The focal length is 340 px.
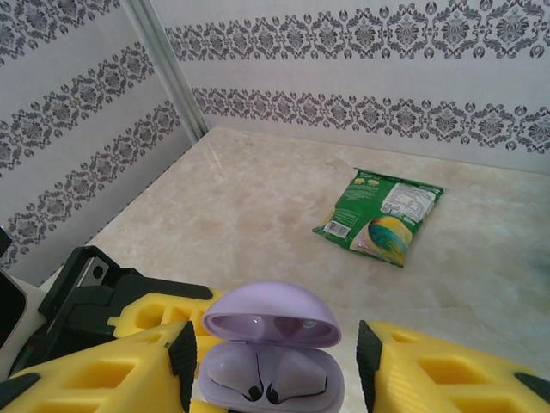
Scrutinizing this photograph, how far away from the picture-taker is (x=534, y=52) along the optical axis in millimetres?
394

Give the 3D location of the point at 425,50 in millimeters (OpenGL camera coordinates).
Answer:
(205, 218, -457)

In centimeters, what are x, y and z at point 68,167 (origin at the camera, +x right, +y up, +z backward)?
(-39.7, 8.2, -64.3)

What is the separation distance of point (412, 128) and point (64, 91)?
24.21 inches

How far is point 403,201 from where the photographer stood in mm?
479

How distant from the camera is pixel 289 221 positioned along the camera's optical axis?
1.801 ft

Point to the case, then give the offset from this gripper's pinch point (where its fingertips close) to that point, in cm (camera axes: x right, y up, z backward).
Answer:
(271, 384), offset (-0.2, -2.0, -1.3)

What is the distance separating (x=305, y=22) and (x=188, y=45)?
0.29 metres

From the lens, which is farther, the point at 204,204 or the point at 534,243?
the point at 204,204

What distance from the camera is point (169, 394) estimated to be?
0.07 meters

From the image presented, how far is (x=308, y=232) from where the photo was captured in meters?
0.52

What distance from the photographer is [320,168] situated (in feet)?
2.04

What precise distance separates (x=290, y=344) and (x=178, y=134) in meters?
0.80

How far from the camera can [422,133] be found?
0.55m

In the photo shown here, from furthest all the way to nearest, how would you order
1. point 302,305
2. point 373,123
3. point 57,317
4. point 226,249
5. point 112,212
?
1. point 112,212
2. point 373,123
3. point 226,249
4. point 57,317
5. point 302,305

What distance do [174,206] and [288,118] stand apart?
288 mm

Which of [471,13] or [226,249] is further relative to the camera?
[226,249]

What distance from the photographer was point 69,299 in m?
0.14
